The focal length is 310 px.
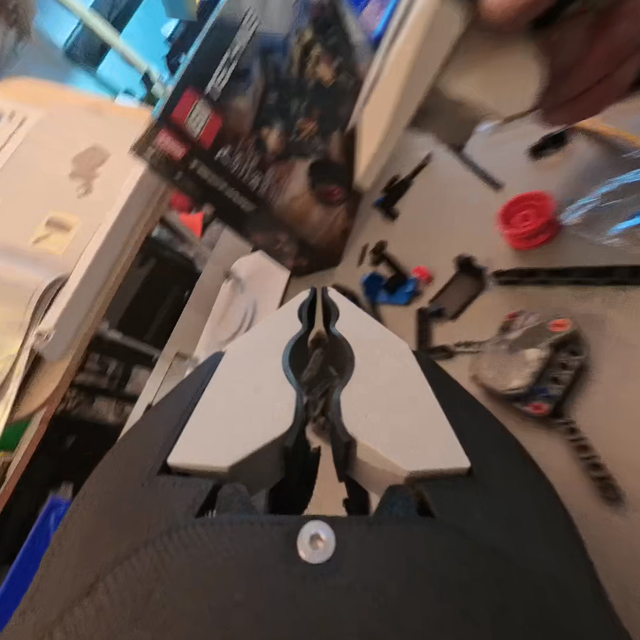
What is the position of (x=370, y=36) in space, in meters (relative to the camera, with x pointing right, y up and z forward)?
(0.057, 0.319, 0.359)

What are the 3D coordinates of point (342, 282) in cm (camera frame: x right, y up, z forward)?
(2.2, 3.7, 31.2)

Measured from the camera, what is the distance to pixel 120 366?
119.38 inches

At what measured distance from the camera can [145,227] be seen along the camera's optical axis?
304 mm

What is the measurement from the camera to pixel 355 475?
0.07m

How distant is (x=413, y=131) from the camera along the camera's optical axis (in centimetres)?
33.9

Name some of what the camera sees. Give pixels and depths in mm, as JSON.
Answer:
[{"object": "box", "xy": [265, 145], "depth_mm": 264}]

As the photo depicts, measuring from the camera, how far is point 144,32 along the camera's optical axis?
4.89m

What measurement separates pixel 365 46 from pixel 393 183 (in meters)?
0.17

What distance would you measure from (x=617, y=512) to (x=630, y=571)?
0.066 ft

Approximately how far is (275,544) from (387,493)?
2.2 centimetres

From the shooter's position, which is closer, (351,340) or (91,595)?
(91,595)

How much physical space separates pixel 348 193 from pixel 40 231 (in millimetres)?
290

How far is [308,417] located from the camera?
0.26 metres

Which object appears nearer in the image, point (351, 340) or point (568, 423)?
point (351, 340)

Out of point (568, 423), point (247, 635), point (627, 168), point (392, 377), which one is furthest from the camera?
point (627, 168)

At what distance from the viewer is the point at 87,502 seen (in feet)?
0.19

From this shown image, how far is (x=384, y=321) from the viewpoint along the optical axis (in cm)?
25.6
